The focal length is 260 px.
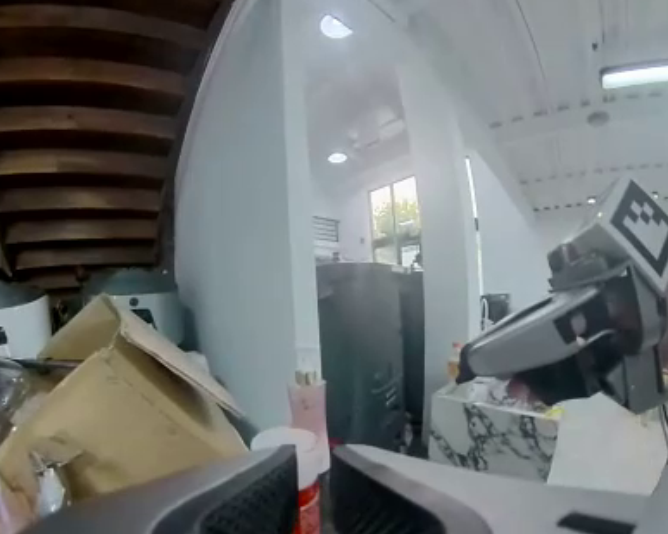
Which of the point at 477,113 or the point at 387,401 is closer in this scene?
the point at 387,401

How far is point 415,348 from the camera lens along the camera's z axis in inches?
57.65

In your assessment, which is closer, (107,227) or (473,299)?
(473,299)

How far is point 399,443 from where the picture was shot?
1121 mm

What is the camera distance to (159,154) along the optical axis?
60.78 inches

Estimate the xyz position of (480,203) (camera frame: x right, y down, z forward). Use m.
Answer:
(3.356, -1.558, 5.711)

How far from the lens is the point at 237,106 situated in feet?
3.879

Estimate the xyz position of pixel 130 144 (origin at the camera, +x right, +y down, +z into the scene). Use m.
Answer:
(-1.245, -0.838, 1.344)

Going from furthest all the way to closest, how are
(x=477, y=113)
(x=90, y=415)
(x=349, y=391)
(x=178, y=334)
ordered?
1. (x=477, y=113)
2. (x=178, y=334)
3. (x=349, y=391)
4. (x=90, y=415)

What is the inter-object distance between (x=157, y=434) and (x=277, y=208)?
2.411ft

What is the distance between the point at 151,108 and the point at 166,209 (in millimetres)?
753

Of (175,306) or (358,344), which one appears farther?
(175,306)

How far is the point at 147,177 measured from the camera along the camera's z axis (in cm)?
150.0

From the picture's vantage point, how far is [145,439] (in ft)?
0.904

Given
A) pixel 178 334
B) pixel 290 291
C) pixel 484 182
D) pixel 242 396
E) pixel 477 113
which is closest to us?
pixel 290 291

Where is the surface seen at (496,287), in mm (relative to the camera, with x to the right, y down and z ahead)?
(3733, 354, 5532)

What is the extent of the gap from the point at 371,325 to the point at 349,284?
0.706ft

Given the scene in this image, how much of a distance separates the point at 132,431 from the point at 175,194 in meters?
2.543

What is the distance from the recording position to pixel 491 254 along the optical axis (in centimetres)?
560.6

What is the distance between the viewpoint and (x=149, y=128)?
51.89 inches

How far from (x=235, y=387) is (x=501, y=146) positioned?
11.437 ft

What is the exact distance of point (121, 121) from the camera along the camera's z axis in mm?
1198

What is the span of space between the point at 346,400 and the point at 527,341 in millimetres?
951
